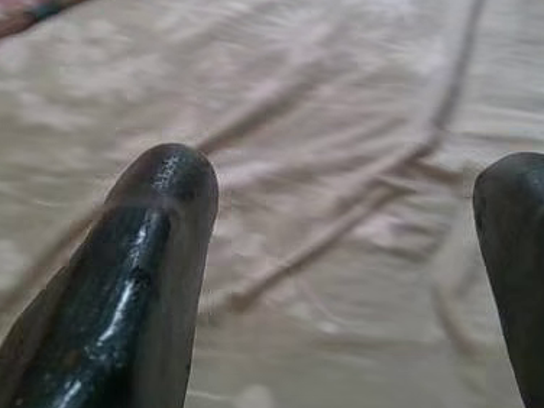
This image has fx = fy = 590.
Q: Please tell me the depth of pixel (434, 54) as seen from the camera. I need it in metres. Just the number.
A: 0.549
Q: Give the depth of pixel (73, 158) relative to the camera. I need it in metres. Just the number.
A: 0.477
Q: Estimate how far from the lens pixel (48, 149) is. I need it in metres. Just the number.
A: 0.481
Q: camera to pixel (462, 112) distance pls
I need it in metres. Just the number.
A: 0.506
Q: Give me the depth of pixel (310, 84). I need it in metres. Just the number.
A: 0.527
